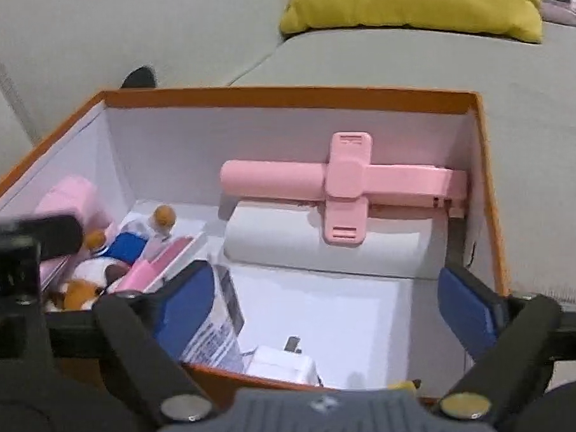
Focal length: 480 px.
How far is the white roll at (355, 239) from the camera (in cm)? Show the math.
Actual span ≈ 15.1 cm
Edge pixels: (225, 234), (446, 244)
Span in the image = √((446 − 225)² + (244 − 234)²) = 221 px
Distance from the camera = focal length × actual span / span in the image = 480 × 15.1 / 221 = 32.8 cm
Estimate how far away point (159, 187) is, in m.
0.385
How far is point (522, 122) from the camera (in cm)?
47.2
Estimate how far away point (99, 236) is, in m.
0.277
